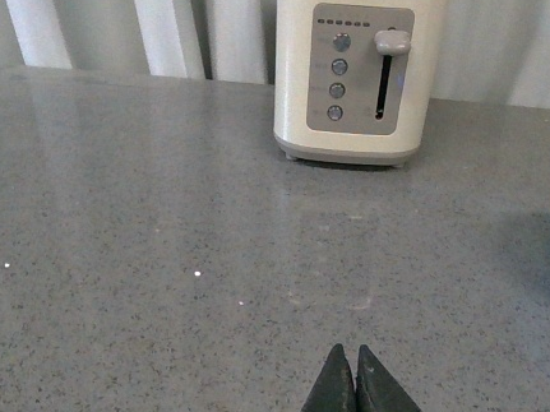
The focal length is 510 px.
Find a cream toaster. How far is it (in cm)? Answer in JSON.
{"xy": [360, 7], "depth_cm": 42.5}
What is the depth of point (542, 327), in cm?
34.1
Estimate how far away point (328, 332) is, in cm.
33.0
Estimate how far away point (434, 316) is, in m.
0.346
